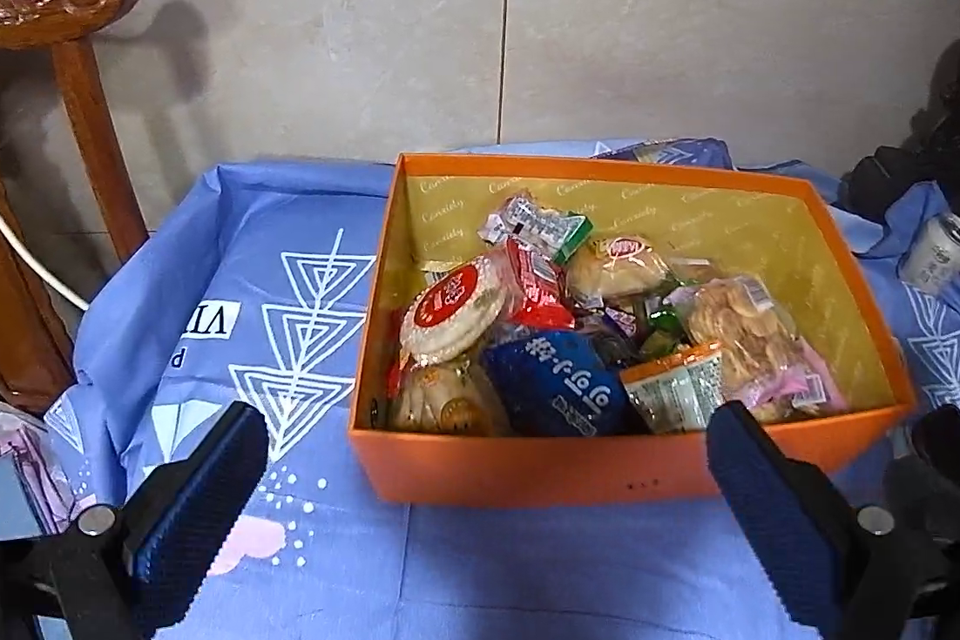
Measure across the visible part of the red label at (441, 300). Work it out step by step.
Physical size ~ 5.1 cm
Opposite edges: (416, 324), (477, 267)
Size in the image = sqrt((477 - 416)**2 + (324 - 267)**2) = 83 px
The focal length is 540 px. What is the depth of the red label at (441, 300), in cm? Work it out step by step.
Depth = focal length * physical size / size in the image = 540 * 5.1 / 83 = 33.2 cm
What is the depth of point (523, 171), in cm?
39.1
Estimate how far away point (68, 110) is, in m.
0.293
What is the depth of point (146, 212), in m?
0.564
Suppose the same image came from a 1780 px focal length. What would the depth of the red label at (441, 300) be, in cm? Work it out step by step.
Depth = focal length * physical size / size in the image = 1780 * 5.1 / 83 = 109.4 cm
